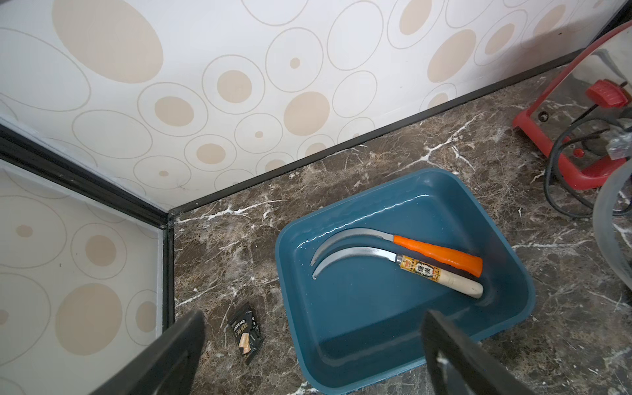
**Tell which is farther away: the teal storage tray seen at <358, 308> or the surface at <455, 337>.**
the teal storage tray seen at <358, 308>

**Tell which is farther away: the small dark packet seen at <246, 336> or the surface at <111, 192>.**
the surface at <111, 192>

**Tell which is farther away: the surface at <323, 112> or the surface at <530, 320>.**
the surface at <323, 112>

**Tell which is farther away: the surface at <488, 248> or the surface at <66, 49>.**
the surface at <488, 248>

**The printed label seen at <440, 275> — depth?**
37.0 cm

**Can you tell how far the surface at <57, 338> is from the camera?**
31.8 cm

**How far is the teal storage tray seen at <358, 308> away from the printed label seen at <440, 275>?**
14.8 cm

